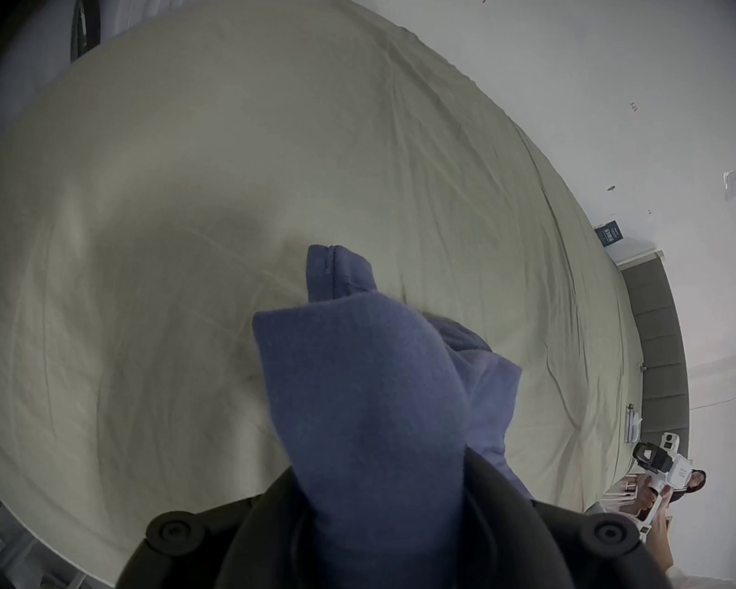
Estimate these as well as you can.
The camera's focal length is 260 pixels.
**Say the depth of the point at (612,352). [m] A rough figure will do. Just the number.**
0.54

**By what amount is the point at (507,302) deeper than the point at (283,119)? [m] A rough figure will do. Just the number.**
0.08

**Which is at a greater distance from the camera, the point at (397,248) or the point at (523,117)?**
point at (523,117)

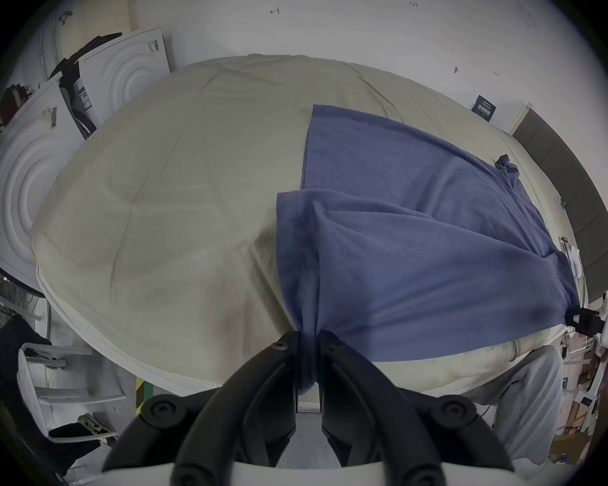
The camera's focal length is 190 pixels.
**Say the depth of the point at (439,201). [m] A rough figure will do. Just the number.**
0.20

**By what amount is the point at (476,266) deeper than the point at (375,316)? [m] A rough figure will do. Just the number.**
0.02

**Which is at a greater distance from the camera, the point at (393,302) or the point at (276,182)?**
point at (276,182)

